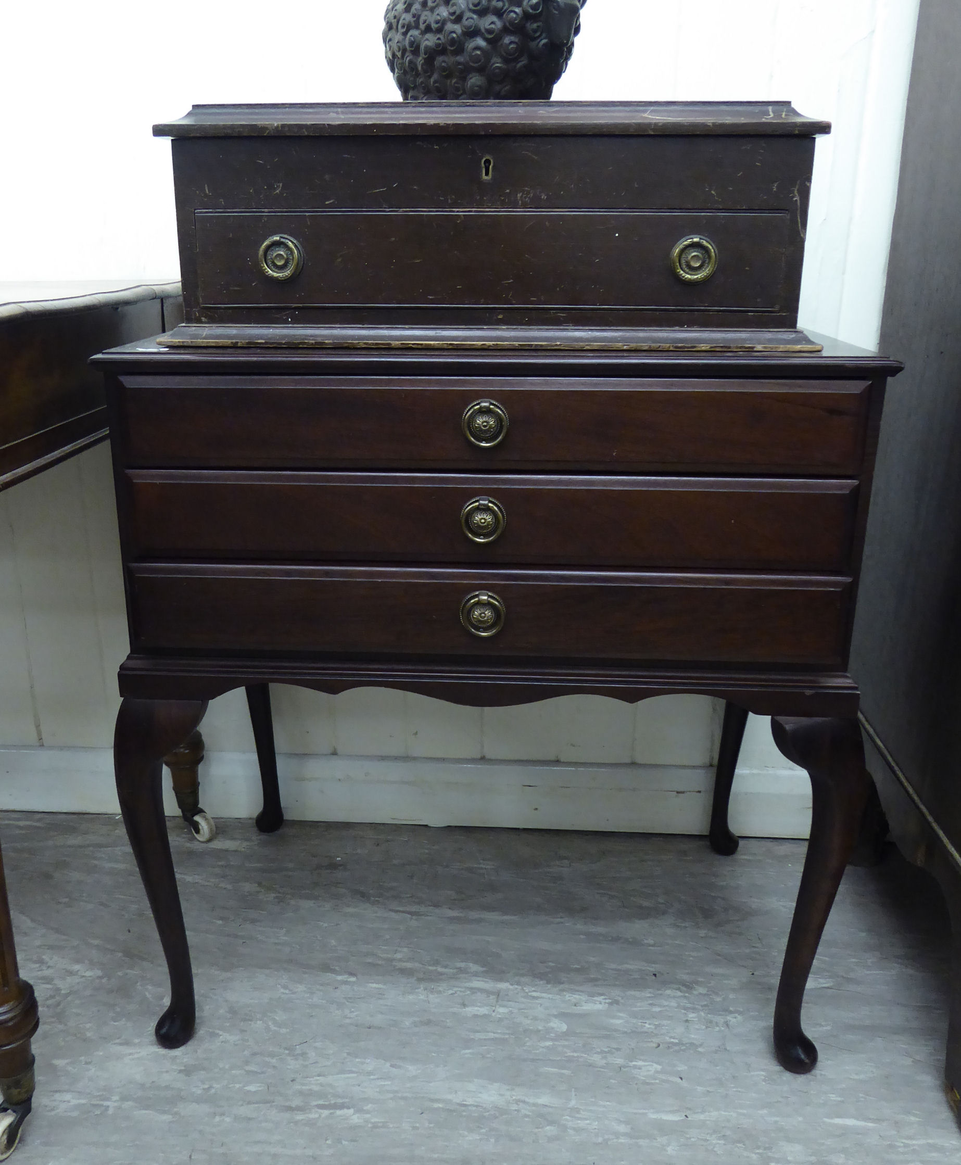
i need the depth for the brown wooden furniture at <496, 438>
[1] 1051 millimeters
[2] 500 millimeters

[1]

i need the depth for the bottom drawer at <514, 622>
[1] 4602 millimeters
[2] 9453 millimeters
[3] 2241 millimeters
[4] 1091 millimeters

[4]

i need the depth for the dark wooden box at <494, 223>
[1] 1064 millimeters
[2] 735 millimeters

[1]

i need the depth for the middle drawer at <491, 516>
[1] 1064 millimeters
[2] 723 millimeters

[1]

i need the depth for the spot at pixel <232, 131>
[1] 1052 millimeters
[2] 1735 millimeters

[1]

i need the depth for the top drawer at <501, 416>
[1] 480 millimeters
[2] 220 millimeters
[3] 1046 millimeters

[3]

